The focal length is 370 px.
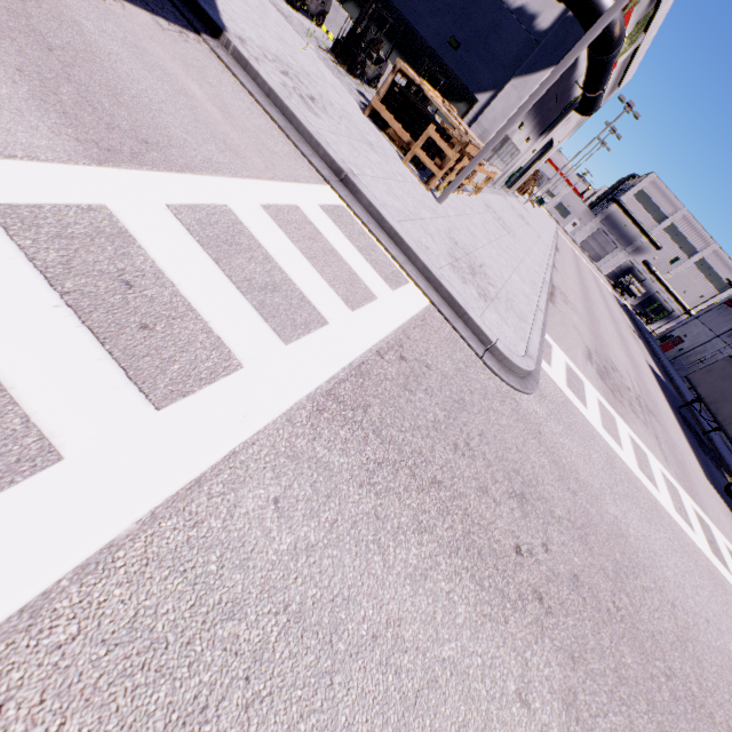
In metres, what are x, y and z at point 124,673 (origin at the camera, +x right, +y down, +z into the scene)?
(-1.13, 1.44, 1.72)

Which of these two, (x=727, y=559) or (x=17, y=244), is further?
(x=727, y=559)

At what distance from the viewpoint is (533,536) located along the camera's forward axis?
4547mm

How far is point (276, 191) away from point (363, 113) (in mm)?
7643

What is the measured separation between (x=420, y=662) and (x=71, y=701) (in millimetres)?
2126

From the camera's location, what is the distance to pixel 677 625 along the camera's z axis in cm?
573

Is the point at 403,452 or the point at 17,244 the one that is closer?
the point at 17,244

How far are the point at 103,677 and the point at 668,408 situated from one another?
25457 millimetres

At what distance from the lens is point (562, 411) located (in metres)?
8.04

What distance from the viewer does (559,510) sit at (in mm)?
5375

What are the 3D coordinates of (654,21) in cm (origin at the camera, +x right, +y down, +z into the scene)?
(1460, -1743, 1850)

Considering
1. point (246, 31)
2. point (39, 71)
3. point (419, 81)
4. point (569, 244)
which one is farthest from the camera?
point (569, 244)

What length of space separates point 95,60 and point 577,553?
8.67 metres

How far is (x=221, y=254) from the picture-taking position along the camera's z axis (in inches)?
149

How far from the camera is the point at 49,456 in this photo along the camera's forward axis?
199 centimetres

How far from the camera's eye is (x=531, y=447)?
5.96 meters

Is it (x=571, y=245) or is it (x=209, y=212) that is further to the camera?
(x=571, y=245)

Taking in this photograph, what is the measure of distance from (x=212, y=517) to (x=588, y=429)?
28.7 feet

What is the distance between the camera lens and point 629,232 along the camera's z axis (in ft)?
220

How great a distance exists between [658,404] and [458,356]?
1806 cm

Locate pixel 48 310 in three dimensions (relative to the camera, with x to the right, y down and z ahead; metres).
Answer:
(-2.09, -0.36, 2.41)

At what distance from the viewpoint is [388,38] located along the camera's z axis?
15812 millimetres

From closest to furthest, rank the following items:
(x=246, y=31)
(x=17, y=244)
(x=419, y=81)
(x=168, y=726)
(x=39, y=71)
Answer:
(x=168, y=726)
(x=17, y=244)
(x=39, y=71)
(x=246, y=31)
(x=419, y=81)
